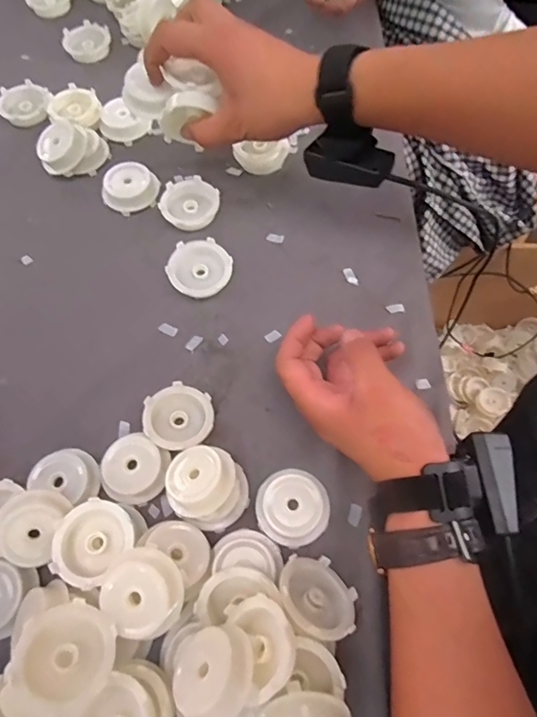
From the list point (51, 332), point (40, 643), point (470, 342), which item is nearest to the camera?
point (40, 643)

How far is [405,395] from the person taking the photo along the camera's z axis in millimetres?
307

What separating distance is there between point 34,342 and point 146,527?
20.4 centimetres

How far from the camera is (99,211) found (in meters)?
0.48

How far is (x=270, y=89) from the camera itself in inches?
13.51

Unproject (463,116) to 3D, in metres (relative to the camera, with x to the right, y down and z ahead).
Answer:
(0.136, -0.168, 0.322)

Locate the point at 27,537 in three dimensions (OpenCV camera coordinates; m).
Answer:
(-0.168, 0.124, 0.326)

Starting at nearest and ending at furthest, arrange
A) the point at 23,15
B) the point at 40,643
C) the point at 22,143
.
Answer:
1. the point at 40,643
2. the point at 22,143
3. the point at 23,15

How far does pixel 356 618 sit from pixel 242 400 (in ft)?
0.60

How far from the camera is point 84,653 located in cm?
27.8

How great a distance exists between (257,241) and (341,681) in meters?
0.36

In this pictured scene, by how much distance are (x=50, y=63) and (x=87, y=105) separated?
124 mm

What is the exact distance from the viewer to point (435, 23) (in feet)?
1.94

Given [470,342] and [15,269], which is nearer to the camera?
[15,269]

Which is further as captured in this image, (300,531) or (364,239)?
(364,239)

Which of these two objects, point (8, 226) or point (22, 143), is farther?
point (22, 143)

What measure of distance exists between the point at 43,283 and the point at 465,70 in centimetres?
39.8

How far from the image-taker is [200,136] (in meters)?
0.39

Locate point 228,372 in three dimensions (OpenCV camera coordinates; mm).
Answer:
(-35, 12, 408)

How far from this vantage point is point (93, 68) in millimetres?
580

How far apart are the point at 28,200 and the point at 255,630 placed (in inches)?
17.84

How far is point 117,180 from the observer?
0.47 m

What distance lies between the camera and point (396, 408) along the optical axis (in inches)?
11.87
